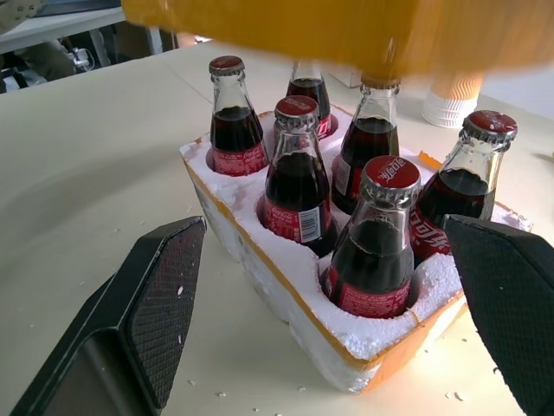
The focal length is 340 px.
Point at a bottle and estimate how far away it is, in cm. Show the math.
Position in the image: (462, 188)
Edge pixels: (435, 173), (492, 208)
Span in the image = sqrt((492 - 435)**2 + (208 - 173)**2) = 67 px
Physical span ~ 4.2 cm
Depth = focal length * physical span / span in the image = 340 * 4.2 / 67 = 21.3 cm
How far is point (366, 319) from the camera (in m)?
0.193
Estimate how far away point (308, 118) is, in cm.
21.5
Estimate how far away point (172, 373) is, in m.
0.074
